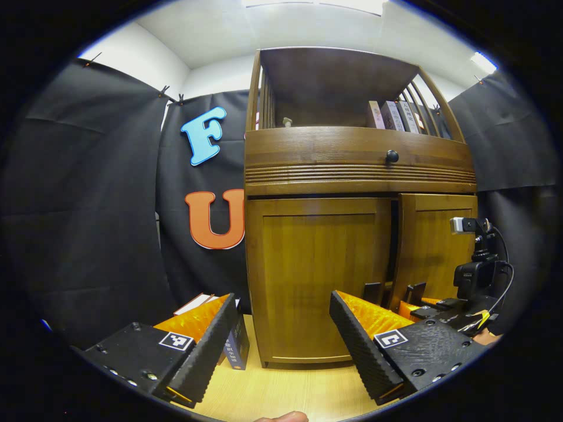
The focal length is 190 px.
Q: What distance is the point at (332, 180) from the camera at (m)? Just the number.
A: 0.314
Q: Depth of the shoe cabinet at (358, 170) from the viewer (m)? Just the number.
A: 0.311
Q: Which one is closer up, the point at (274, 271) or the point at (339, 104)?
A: point at (274, 271)
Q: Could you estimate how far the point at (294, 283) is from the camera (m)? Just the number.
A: 0.332
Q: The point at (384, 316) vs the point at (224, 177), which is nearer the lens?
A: point at (384, 316)
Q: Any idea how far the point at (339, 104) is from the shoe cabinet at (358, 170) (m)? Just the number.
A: 0.620
